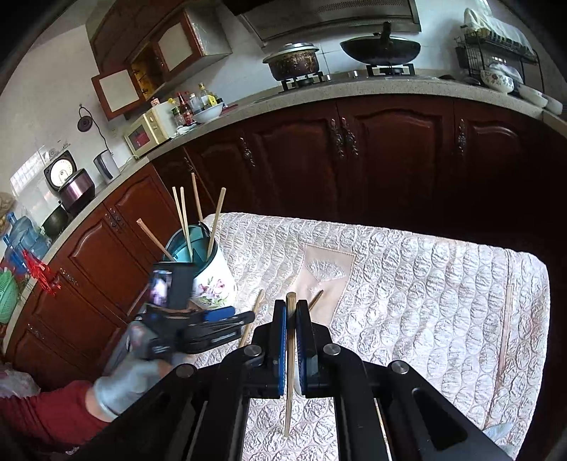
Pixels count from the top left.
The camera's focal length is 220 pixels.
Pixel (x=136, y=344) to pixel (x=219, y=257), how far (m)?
around 0.212 m

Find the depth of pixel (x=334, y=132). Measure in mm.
around 665 mm

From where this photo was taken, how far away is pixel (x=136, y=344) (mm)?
around 182 mm

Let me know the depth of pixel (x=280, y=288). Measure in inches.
around 15.8 in

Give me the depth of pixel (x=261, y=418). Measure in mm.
around 239 mm

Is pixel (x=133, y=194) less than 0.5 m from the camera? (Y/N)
N

